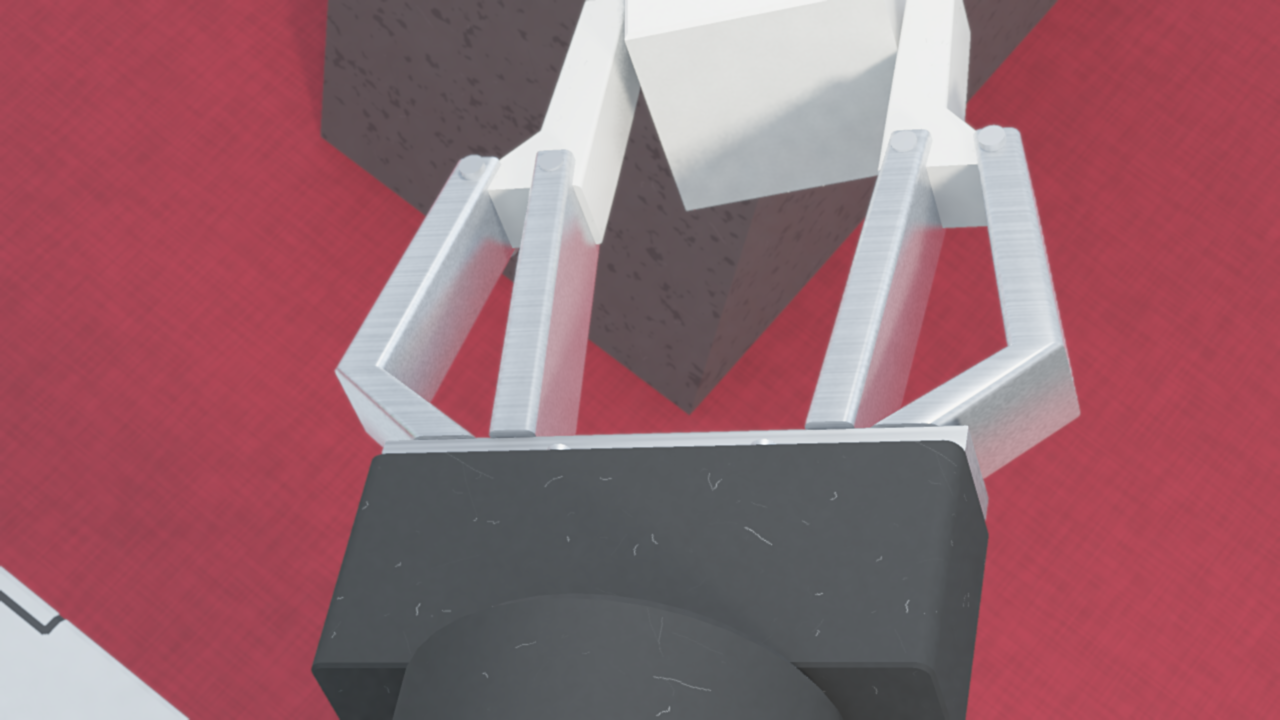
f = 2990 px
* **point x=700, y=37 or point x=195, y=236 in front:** point x=700, y=37
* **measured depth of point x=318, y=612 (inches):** 65.1
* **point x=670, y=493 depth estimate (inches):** 18.3
